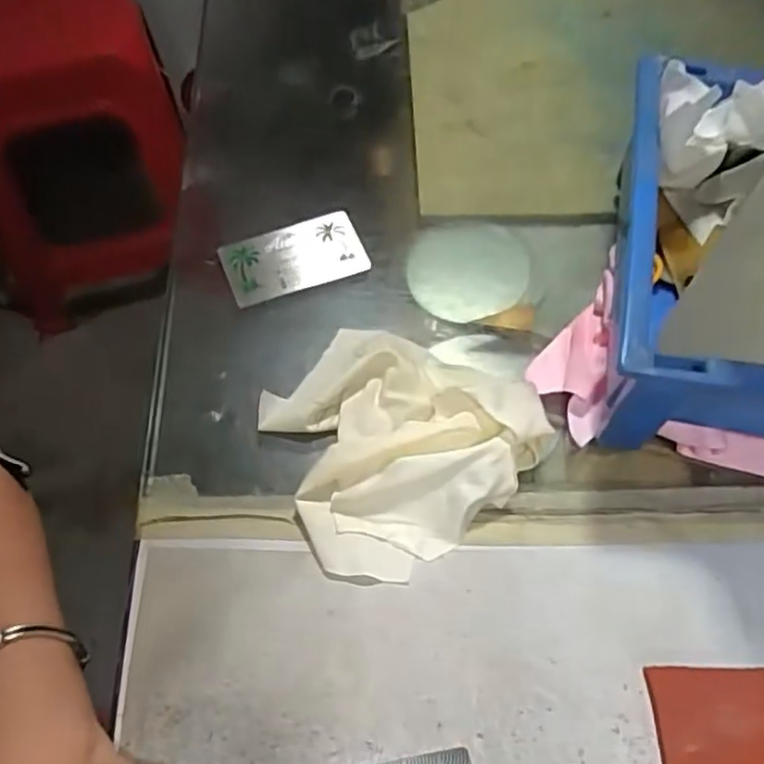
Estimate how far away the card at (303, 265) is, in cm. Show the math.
Edges: (225, 279), (360, 239)
Physical size ~ 8.9 cm
Apparent size = sqrt((360 - 225)**2 + (279 - 239)**2) = 141 px
Focal length ~ 680 px
Depth = focal length * physical size / apparent size = 680 * 8.9 / 141 = 42.9 cm
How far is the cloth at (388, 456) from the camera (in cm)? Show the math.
Edges: (311, 553), (524, 381)
Physical size ~ 14.7 cm
Apparent size = sqrt((524 - 311)**2 + (553 - 381)**2) = 274 px
Depth = focal length * physical size / apparent size = 680 * 14.7 / 274 = 36.5 cm
